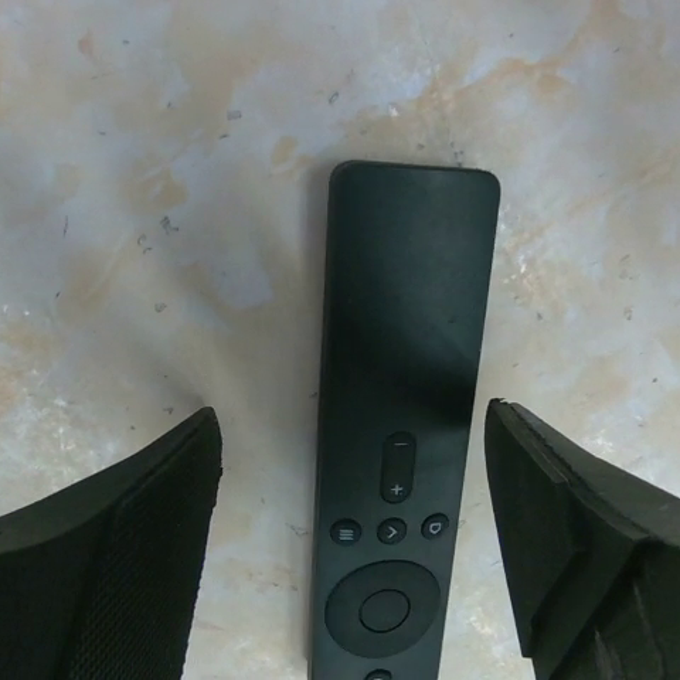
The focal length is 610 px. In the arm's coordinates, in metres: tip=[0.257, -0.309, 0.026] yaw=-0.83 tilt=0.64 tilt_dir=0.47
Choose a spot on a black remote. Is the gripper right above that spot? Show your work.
Black remote: pixel (411, 218)
Where the gripper would land: (361, 419)
Offset right in the picture ≈ 0.011 m
Offset up in the picture ≈ 0.048 m
Picture right, in the arm's axes = (cos(yaw), sin(yaw)) = (cos(-0.83), sin(-0.83)) = (0.675, -0.738)
Picture up, in the arm's axes = (-sin(yaw), cos(yaw)) = (0.738, 0.675)
Move = offset right · picture right + offset up · picture up = 0.011 · (0.675, -0.738) + 0.048 · (0.738, 0.675) = (0.043, 0.024) m
Goal = tip + move = (0.257, -0.309) + (0.043, 0.024) = (0.300, -0.285) m
Length of the move = √(0.043² + 0.024²) = 0.049 m
Lined up (within 0.02 m)? 0.049 ≥ 0.02, so no
